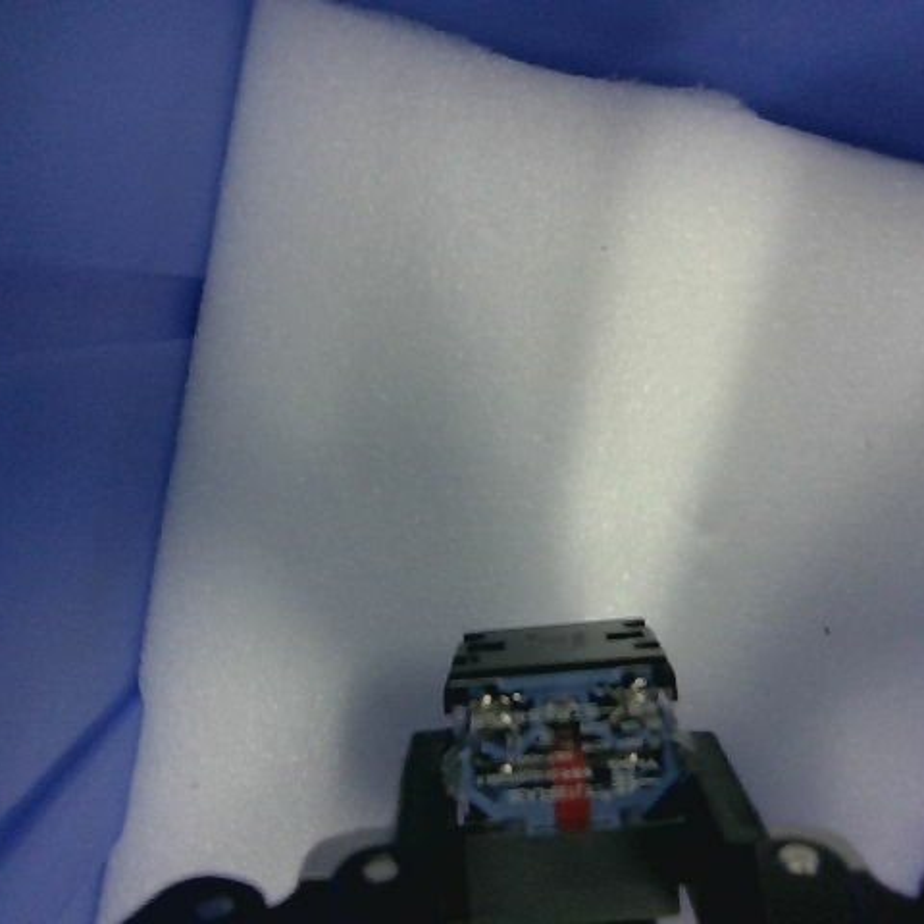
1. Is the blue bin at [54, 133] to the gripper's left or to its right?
Left
